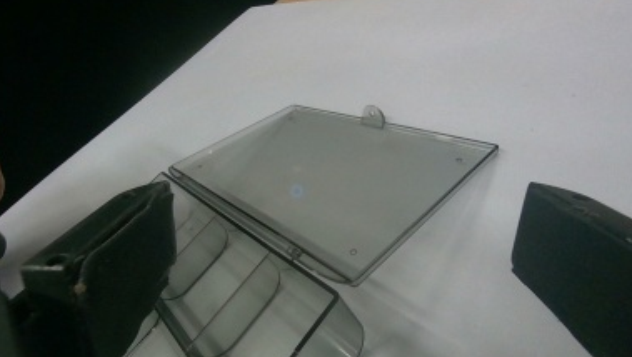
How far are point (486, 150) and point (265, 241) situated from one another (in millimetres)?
135

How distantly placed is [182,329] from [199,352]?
0.022m

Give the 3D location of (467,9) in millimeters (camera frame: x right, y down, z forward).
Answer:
(134, -150, 321)

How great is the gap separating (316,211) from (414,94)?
11.8cm

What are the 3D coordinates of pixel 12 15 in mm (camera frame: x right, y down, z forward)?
(-492, -264, 569)

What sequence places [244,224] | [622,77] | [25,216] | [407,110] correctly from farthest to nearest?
[25,216], [407,110], [622,77], [244,224]

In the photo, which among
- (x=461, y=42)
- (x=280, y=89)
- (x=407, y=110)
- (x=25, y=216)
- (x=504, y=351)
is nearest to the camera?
(x=504, y=351)

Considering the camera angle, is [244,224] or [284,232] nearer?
[244,224]

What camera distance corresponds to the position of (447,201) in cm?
19.8

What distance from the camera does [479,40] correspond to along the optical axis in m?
0.284

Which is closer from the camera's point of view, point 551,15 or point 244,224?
point 244,224

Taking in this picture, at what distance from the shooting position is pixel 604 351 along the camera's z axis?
70mm

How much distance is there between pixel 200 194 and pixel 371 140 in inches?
4.77

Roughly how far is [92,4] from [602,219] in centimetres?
80.0

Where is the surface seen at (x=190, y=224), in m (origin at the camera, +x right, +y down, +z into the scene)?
(-0.097, 0.036, 0.279)

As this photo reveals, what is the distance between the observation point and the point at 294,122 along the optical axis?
1.040 ft

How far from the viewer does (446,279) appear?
0.170m

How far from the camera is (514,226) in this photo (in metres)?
0.173

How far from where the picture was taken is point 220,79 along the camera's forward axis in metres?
0.460

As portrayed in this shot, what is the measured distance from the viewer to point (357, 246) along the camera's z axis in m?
0.203

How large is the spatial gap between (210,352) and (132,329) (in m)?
0.142

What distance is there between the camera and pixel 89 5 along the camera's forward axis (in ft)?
2.085

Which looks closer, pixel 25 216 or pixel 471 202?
pixel 471 202
